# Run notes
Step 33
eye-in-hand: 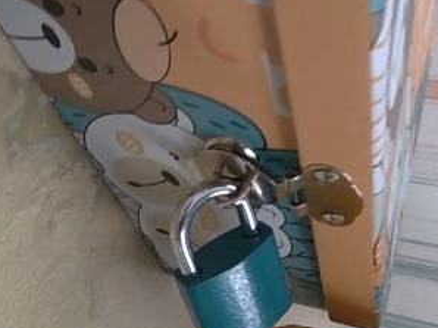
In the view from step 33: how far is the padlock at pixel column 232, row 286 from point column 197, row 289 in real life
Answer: 0.008 metres
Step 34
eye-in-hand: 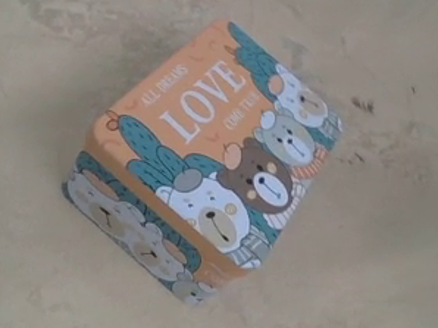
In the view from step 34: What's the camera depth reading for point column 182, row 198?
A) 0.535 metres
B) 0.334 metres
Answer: B)
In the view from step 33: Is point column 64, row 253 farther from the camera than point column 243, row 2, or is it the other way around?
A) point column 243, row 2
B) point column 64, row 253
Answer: B)
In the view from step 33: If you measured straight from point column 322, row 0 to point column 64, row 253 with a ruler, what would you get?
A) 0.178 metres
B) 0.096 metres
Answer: B)
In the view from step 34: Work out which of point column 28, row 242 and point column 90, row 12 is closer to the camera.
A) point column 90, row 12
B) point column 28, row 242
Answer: B)
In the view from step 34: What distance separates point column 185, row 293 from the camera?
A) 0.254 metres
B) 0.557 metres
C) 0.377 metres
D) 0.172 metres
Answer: C)
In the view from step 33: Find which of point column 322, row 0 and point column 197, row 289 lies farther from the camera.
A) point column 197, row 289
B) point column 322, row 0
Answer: A)
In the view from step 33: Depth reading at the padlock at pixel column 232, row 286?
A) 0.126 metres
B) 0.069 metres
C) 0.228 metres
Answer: A)
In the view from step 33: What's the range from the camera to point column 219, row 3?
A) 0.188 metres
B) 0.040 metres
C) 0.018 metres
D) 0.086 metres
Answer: D)
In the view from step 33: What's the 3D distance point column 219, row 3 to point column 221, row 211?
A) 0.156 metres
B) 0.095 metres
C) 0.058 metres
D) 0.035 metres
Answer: C)
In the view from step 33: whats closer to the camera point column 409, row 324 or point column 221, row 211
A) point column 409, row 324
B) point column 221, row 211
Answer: B)
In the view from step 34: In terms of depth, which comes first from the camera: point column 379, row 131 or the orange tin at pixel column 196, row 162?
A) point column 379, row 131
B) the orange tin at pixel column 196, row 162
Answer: B)
